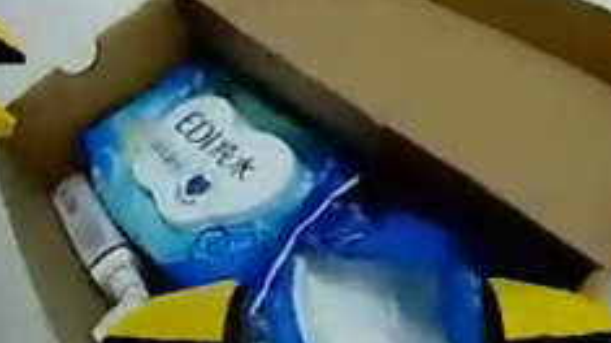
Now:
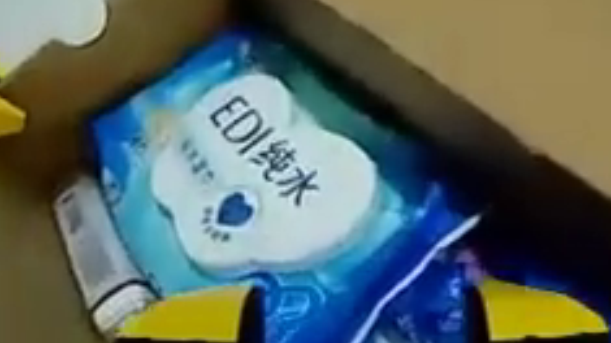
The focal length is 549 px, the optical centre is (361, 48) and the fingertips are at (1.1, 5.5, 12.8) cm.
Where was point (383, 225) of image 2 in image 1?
[301, 189]
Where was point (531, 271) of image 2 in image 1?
[393, 211]
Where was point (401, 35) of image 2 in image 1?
[314, 66]
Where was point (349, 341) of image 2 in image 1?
[276, 260]
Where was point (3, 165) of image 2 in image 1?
[17, 158]
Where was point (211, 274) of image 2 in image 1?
[181, 229]
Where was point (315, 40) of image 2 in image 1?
[251, 69]
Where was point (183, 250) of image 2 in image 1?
[160, 215]
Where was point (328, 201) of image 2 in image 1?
[263, 176]
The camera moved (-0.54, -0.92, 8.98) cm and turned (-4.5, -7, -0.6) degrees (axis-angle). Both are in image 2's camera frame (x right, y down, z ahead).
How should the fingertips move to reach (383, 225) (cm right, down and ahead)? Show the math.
In image 1: (301, 189)
Lens distortion: small
With the camera's turn undone = (301, 189) rotated by (4.5, 7, 0.6) degrees = (368, 143)
Disparity in y = 143 - 225 = -82 px
Pixels from centre = 143 - 48 = 95 px
Depth = (focal length × move down - pixels from centre × move ahead) / disparity = (549 × (-0.92) - 95 × 8.98) / (-82) = (-505.08 - 853.1) / (-82) = -1358.18 / (-82) = 16.6 cm
Right of the camera ≈ 0.7 cm
Down from the camera ≈ 5.6 cm
Offset = (right, down, depth) - fingertips = (0.7, 5.6, 16.6) - (1.1, 5.5, 12.8) = (-0.4, 0.1, 3.8) cm
Between the fingers? no
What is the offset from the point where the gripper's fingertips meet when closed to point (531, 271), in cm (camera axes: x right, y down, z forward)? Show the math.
In image 1: (393, 211)
Lens distortion: too large to triangulate
Estimated depth ≈ 13.3 cm
Right of the camera ≈ 4.5 cm
Down from the camera ≈ 6.0 cm
Offset = (right, down, depth) - fingertips = (4.5, 6.0, 13.3) - (1.1, 5.5, 12.8) = (3.4, 0.5, 0.5) cm
Between the fingers? maybe
